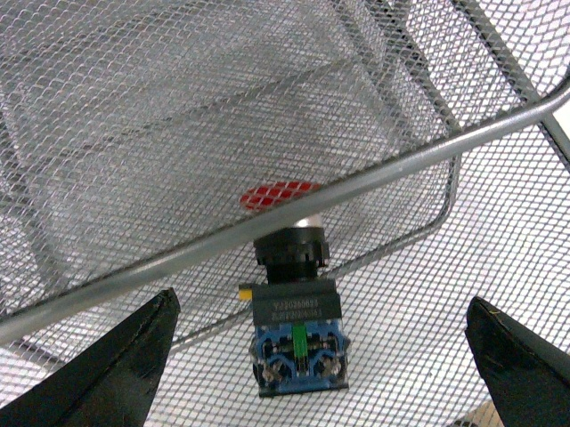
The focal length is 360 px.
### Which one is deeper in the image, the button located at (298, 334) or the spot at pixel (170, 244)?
the button located at (298, 334)

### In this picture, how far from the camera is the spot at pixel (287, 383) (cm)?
12.7 cm

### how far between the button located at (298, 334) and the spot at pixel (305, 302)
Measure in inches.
0.4 in

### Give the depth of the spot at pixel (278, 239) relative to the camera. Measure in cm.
13.3 cm

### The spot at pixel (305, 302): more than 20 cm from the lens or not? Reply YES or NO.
NO

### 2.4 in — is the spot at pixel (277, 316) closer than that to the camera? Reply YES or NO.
NO

